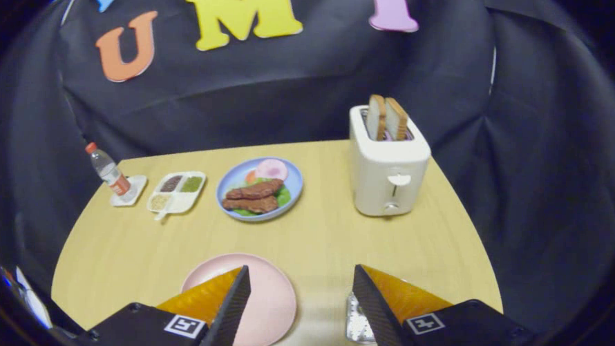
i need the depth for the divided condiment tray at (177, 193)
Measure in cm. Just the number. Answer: 50.0
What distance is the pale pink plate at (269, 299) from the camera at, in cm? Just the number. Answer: 29.4
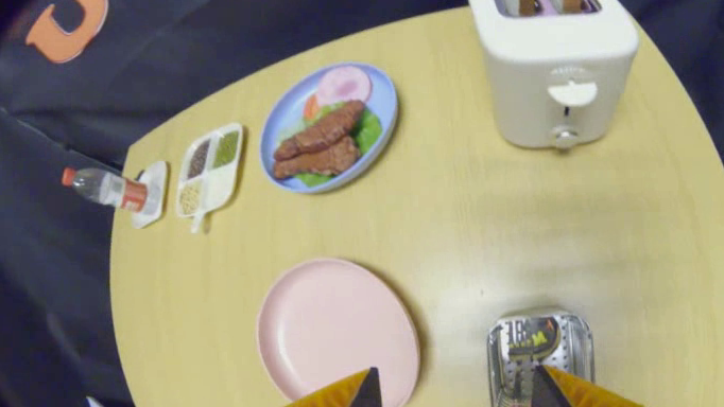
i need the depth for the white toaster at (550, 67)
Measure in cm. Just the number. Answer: 19.9
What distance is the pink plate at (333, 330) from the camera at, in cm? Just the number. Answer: 35.3
